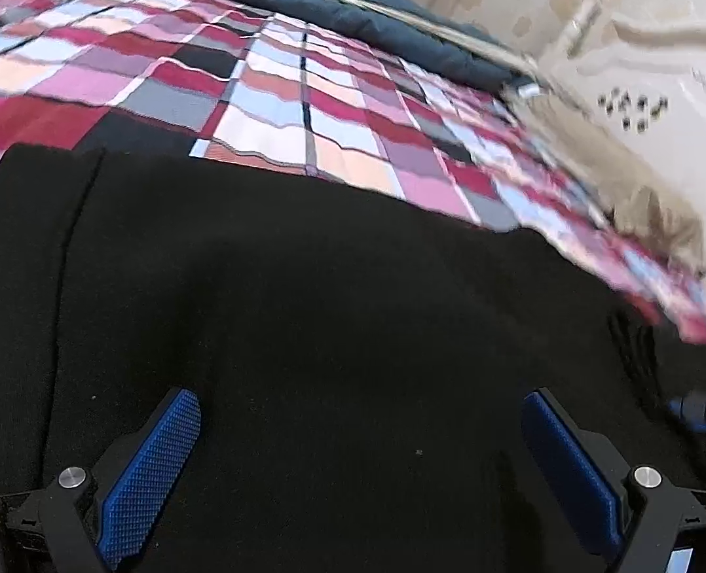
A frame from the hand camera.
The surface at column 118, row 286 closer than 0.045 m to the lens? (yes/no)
No.

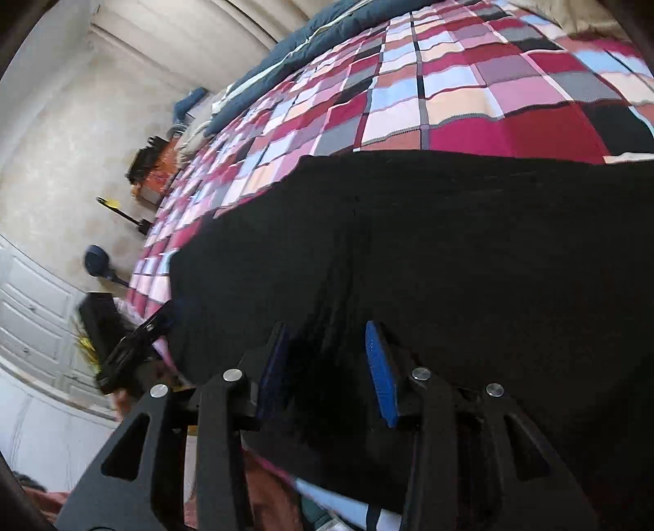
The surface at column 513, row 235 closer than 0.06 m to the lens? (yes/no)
No.

